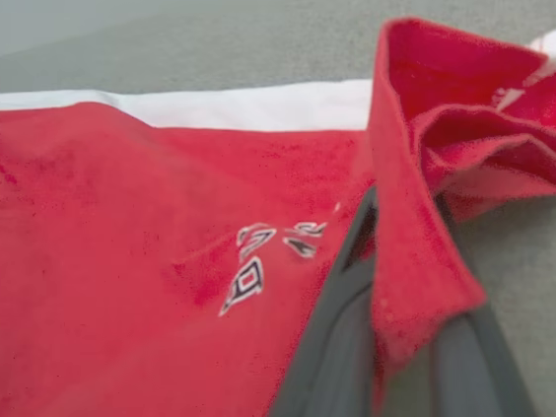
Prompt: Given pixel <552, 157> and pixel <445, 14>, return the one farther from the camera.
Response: Pixel <445, 14>.

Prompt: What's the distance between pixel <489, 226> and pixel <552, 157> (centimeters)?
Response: 2.9 cm.

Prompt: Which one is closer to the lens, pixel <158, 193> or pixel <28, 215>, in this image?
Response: Pixel <158, 193>.

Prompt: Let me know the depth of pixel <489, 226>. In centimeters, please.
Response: 13.7 cm.

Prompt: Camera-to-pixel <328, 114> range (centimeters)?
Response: 19.2 cm.

